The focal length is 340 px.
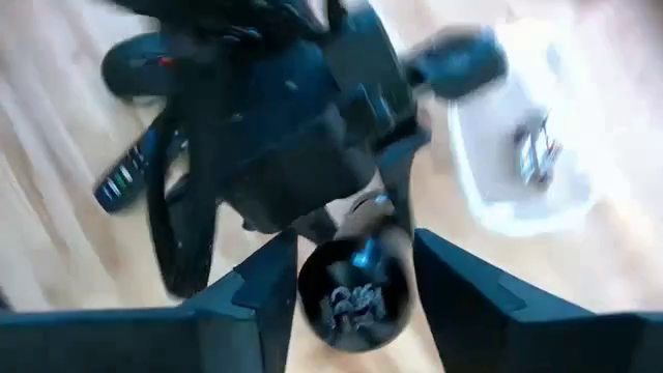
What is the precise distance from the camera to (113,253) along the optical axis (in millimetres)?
386

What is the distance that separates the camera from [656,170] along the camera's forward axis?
0.264 meters

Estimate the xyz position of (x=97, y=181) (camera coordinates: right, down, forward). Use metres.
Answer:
(-0.274, -0.006, 0.392)

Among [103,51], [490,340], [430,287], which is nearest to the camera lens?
[490,340]

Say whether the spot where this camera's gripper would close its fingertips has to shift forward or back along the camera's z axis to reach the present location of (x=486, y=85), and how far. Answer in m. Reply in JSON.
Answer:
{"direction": "forward", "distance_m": 0.035}

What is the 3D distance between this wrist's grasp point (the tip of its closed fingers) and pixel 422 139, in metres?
0.079

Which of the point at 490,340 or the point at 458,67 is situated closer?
the point at 490,340

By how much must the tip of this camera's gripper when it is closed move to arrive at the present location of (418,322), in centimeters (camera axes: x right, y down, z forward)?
(7.3, 10.8, 20.1)

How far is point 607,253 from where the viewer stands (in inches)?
10.70

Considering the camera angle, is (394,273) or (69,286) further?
(69,286)

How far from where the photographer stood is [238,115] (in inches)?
4.03

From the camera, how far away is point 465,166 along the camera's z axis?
0.299 meters

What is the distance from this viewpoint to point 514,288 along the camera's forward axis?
0.066 meters

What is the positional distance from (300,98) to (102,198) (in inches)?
15.02

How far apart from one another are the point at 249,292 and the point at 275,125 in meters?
0.054

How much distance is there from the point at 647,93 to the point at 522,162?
106 millimetres

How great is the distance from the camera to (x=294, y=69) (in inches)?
3.92

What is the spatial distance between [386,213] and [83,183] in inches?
15.57

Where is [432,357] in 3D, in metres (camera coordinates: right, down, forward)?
(0.096, 0.158, 0.307)

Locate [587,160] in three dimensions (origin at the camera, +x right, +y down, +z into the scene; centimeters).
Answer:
(21.7, -2.3, 27.6)

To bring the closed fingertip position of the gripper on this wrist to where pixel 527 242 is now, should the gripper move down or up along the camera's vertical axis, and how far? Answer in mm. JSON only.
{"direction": "down", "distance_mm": 30}

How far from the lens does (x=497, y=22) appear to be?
0.963ft

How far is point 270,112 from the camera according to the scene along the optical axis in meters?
0.101

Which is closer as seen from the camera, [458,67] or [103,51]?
[458,67]

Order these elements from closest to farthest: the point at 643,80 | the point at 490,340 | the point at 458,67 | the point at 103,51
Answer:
the point at 490,340 → the point at 458,67 → the point at 643,80 → the point at 103,51

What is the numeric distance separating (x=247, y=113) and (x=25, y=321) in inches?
3.04

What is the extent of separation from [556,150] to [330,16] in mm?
265
